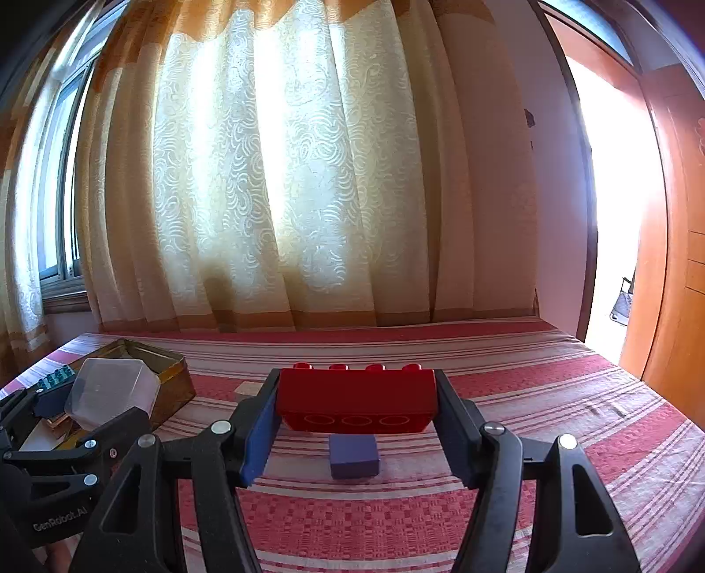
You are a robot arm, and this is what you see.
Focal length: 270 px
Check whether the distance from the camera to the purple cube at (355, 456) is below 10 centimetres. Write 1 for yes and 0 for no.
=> 0
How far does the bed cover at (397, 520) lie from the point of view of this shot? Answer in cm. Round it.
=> 14 centimetres
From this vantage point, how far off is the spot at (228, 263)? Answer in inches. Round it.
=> 18 inches
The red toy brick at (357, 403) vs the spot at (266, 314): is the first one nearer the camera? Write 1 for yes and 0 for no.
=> 1
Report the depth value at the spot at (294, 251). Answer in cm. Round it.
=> 46 centimetres
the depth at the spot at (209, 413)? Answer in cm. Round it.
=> 26 centimetres
